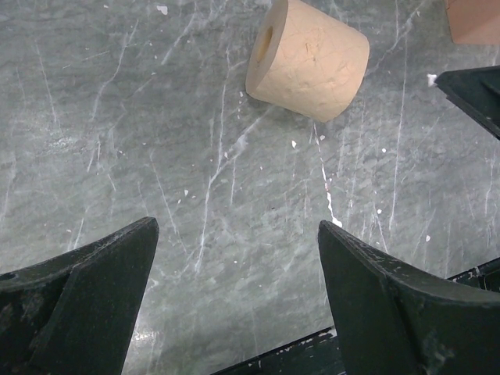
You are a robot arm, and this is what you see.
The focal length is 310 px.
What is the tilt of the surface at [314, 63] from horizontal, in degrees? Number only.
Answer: 22
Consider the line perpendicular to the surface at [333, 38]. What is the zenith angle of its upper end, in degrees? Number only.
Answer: 1
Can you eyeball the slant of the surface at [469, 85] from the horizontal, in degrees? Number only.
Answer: 53
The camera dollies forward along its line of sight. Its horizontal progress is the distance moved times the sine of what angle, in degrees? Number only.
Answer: 22
